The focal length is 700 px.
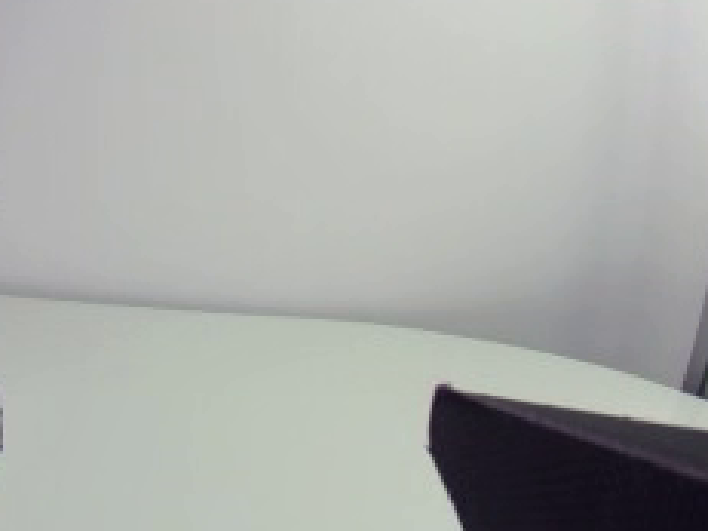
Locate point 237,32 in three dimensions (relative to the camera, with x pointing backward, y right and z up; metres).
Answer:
(-0.740, -0.125, 0.260)

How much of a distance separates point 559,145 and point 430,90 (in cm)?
18.5

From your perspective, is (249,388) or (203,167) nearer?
(249,388)

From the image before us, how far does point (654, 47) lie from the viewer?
33.10 inches

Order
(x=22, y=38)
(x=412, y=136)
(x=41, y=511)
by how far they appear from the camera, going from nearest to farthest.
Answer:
(x=41, y=511) < (x=22, y=38) < (x=412, y=136)

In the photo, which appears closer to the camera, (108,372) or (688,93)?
(108,372)

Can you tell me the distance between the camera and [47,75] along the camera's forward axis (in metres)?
0.71

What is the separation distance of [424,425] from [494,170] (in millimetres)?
381

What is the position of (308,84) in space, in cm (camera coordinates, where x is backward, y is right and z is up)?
(-77.0, -4.9, 20.4)

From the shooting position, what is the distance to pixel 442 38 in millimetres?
786

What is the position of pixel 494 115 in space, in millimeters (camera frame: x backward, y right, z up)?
(-821, 174, 178)

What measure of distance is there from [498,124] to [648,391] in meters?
0.36

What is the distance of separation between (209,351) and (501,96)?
454 mm

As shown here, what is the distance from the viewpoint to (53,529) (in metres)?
0.36

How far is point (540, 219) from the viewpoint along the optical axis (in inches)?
34.11

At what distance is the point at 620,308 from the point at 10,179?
80.6 centimetres

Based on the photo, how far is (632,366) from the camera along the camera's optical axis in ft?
3.12

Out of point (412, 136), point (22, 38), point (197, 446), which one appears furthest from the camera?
point (412, 136)

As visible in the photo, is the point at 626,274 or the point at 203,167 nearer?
the point at 203,167

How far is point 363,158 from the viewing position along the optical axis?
0.80m

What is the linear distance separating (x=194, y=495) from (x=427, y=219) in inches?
19.56

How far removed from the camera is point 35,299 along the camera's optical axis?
737mm

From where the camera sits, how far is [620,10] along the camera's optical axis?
2.689ft
